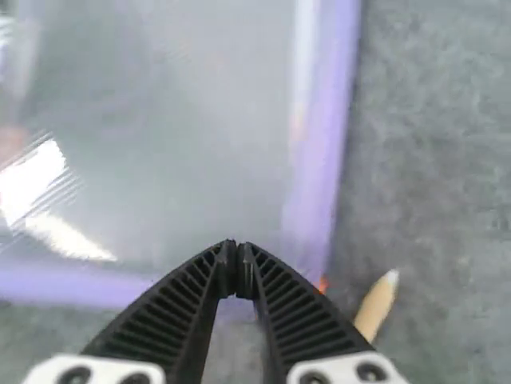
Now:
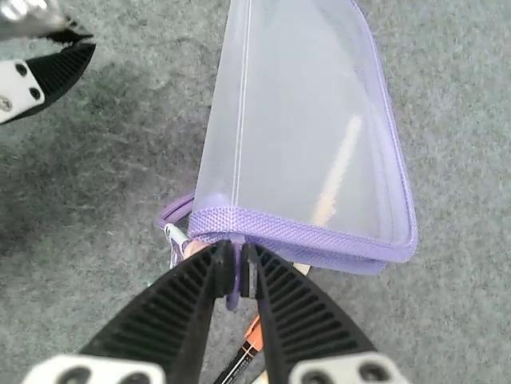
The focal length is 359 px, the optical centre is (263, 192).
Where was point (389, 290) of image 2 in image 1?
[463, 196]
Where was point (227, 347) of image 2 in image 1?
[249, 371]
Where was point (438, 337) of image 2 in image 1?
out of view
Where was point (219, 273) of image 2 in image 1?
on the gripper
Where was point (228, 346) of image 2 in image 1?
[249, 368]
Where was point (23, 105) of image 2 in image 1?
out of view
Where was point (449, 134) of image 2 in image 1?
out of view
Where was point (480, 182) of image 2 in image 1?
out of view
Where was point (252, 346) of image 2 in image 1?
hidden
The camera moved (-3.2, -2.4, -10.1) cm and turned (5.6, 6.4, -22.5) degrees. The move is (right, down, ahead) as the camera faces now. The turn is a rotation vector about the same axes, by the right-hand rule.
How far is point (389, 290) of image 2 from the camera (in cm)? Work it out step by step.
Same point in image 1: (463, 196)
Lens distortion: small
Corrected for the turn = (463, 196) rotated by (-5.6, -6.4, 22.5) degrees = (394, 295)
Disparity in x = 394 - 389 = 5 px, too small to triangulate
Depth by eye: about 29.2 cm
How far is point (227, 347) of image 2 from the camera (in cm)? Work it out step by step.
Same point in image 1: (249, 371)
Lens distortion: small
Corrected for the turn = (249, 371) rotated by (-5.6, -6.4, 22.5) degrees = (127, 392)
Disparity in x = 127 - 227 = -100 px
Pixels from centre = 127 - 263 = -136 px
Depth = (focal length * move right - pixels from centre * move ahead) / disparity = (359 * (-3.2) - (-136) * (-10.1)) / (-100) = (-1148.8 - 1373.6) / (-100) = -2522.4 / (-100) = 25.2 cm
